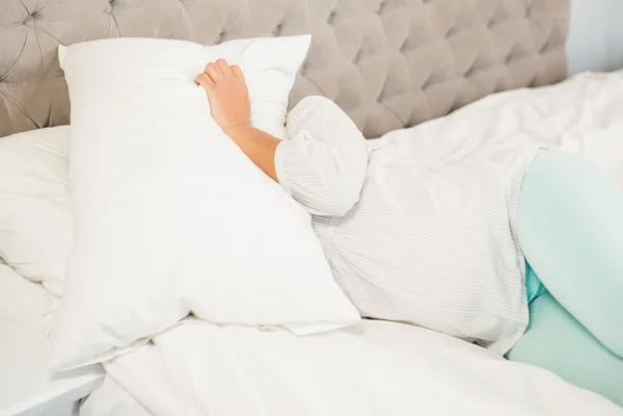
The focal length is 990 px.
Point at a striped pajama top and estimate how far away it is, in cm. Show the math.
Pixel: (412, 226)
Edges: (288, 132), (526, 313)
Size in pixels = sqrt((526 - 288)^2 + (313 - 132)^2) = 299 px
Physical size ≈ 60.4 cm
Distance = focal length * physical size / size in pixels = 990 * 60.4 / 299 = 200.0 cm
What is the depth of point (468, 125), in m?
2.848
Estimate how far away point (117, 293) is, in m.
1.801
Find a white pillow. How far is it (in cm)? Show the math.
Pixel: (182, 202)
Edges: (151, 40), (200, 317)
Size in pixels = sqrt((200 - 151)^2 + (317 - 40)^2) = 281 px
Physical size ≈ 53.4 cm
Distance = focal length * physical size / size in pixels = 990 * 53.4 / 281 = 188.1 cm
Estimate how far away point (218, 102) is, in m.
2.114
